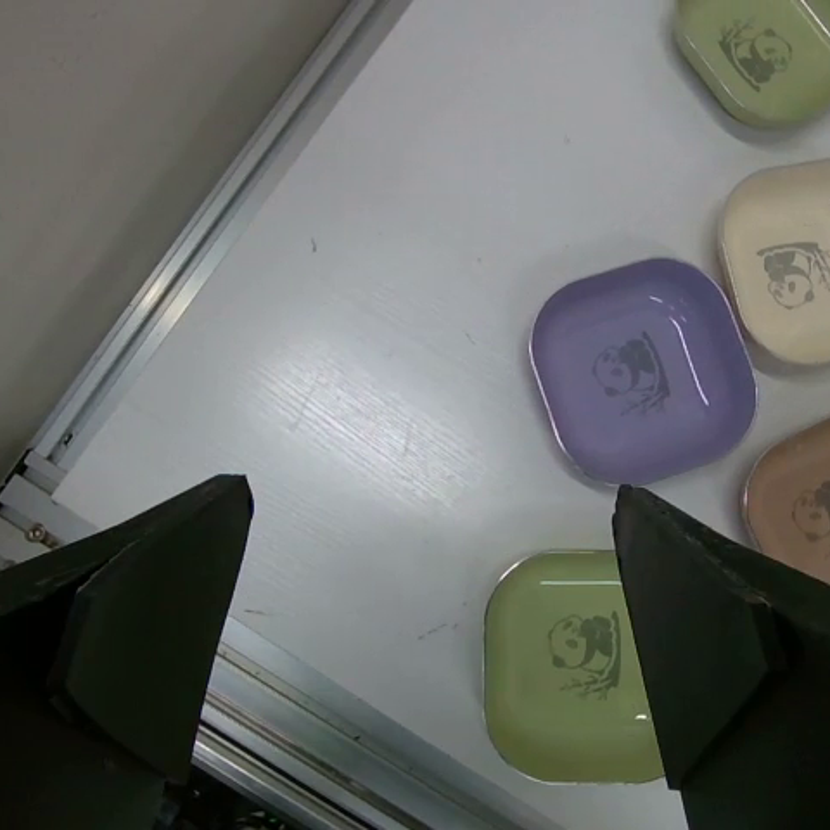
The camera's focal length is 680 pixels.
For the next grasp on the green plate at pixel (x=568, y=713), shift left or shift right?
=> Right.
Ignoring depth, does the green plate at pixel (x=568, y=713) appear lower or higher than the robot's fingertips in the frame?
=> Lower.
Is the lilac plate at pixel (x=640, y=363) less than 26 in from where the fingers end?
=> Yes.
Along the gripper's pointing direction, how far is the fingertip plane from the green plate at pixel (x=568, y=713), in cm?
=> 5.5 cm.
